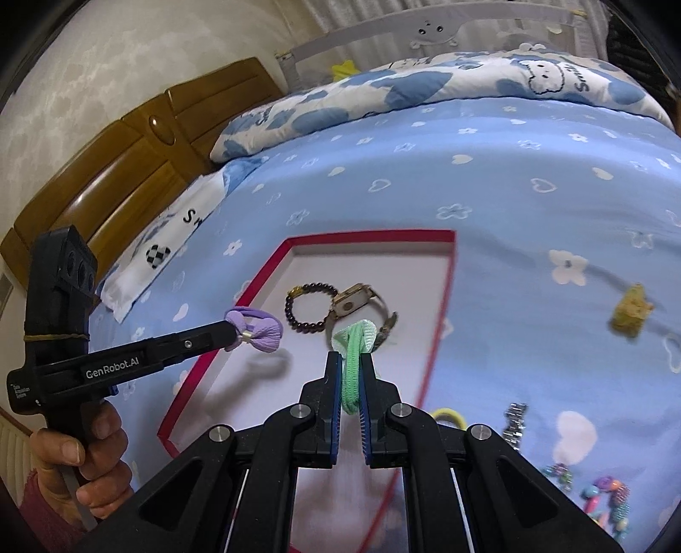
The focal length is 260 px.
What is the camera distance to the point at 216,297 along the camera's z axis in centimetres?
35.2

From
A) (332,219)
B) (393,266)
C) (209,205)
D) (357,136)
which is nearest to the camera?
(393,266)

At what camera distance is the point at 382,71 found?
75.9 cm

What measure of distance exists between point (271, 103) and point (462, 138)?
103.5cm

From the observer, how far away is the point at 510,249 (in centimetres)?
21.2

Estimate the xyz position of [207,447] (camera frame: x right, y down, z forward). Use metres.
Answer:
(-0.037, 0.042, 0.054)

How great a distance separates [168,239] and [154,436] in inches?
21.93

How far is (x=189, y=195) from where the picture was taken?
77.0cm

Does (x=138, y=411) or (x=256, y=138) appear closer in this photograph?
(x=138, y=411)

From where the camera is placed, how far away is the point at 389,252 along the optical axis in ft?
0.89

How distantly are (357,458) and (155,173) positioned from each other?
1.19 meters

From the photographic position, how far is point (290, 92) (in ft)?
4.32

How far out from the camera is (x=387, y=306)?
9.00 inches

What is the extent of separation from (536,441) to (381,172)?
424mm

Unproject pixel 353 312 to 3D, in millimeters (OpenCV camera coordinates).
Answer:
(8, 18, 238)

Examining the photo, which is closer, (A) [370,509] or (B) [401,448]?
(B) [401,448]

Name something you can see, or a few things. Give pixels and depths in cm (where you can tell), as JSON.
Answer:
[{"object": "purple bow hair tie", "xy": [256, 330]}, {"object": "silver chain", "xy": [515, 423]}, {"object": "green hair tie", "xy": [353, 362]}, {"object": "dark bead bracelet", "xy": [307, 309]}, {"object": "red-rimmed white tray", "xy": [450, 272], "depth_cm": 21.7}, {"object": "yellow hair tie", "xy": [447, 415]}]

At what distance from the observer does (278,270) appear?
319 millimetres
